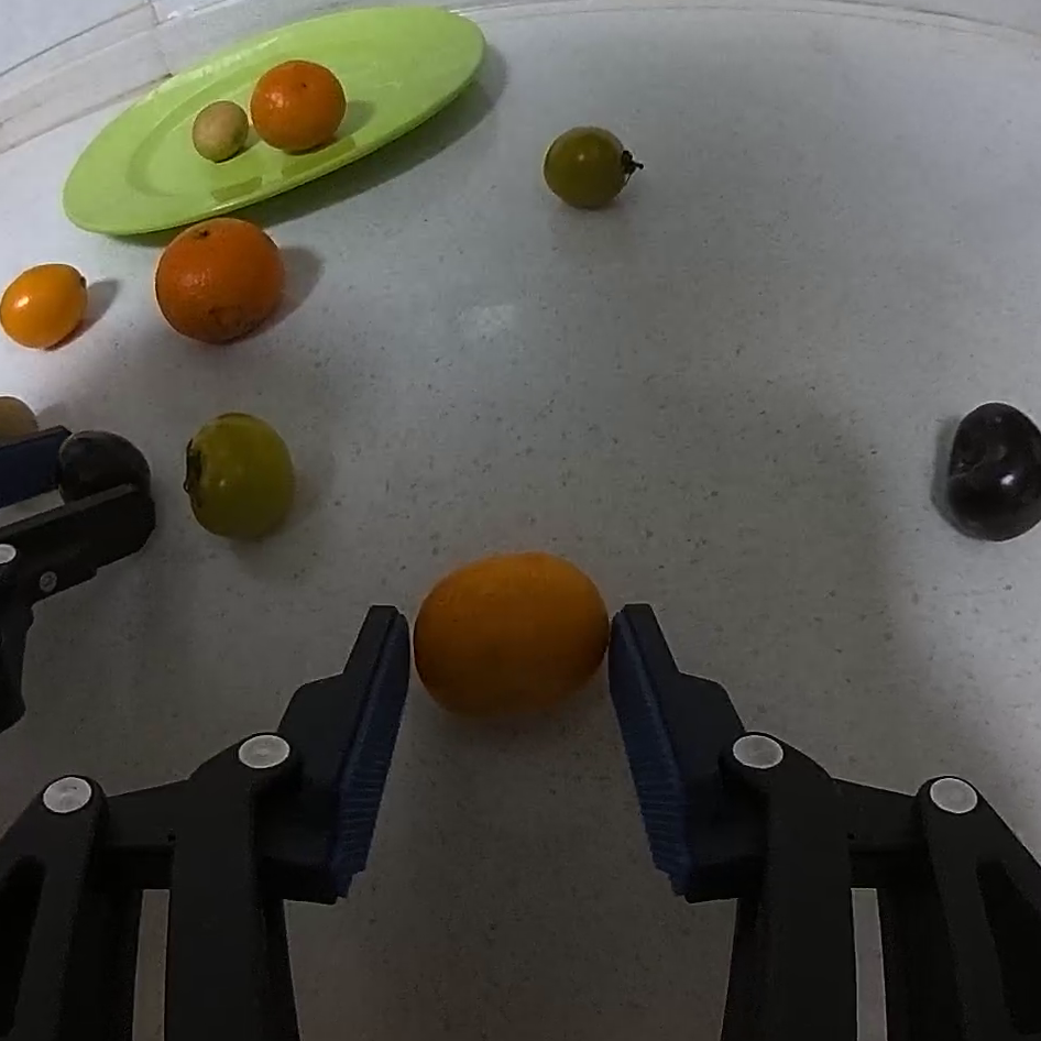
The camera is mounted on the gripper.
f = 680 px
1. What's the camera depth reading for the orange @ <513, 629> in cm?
10.8 centimetres
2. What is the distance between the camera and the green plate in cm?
29.6 centimetres
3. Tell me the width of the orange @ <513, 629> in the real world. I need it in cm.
3.3 centimetres
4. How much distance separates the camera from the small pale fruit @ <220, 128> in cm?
25.9 centimetres
